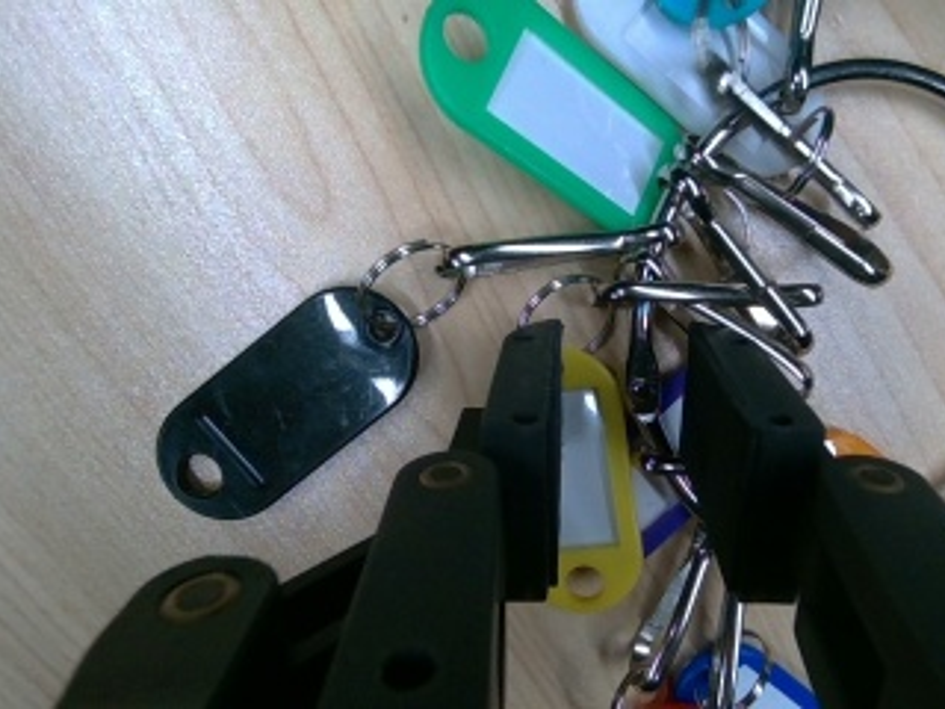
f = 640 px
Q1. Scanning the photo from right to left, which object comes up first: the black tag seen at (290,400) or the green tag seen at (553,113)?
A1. The green tag

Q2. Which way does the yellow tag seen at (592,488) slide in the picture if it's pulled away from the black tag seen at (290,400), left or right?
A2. Right

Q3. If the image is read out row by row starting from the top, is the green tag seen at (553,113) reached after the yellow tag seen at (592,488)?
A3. No

